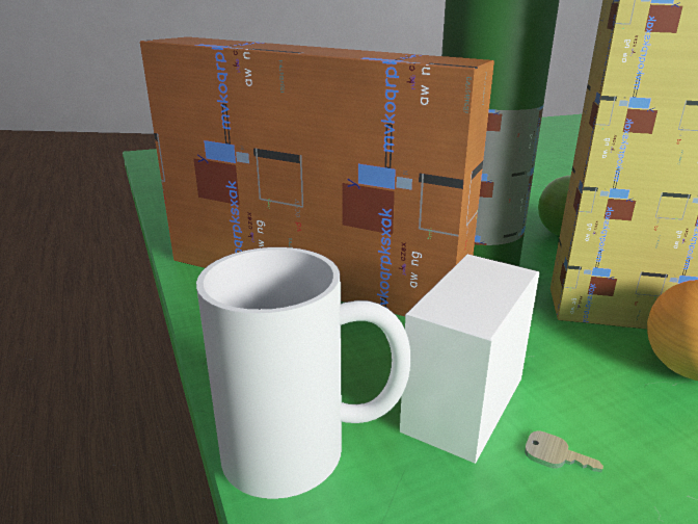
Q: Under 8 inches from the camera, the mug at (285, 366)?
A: No.
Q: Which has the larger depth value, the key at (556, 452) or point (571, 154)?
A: Looks like point (571, 154).
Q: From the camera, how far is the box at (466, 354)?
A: The box at (466, 354) sits about 11.0 inches away.
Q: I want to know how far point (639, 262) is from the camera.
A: Somewhere near 15.8 inches.
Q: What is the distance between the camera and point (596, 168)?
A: 14.9 inches.
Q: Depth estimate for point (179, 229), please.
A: The depth is 20.3 inches.
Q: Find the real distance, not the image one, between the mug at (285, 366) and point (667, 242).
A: That's roughly 11.9 inches.
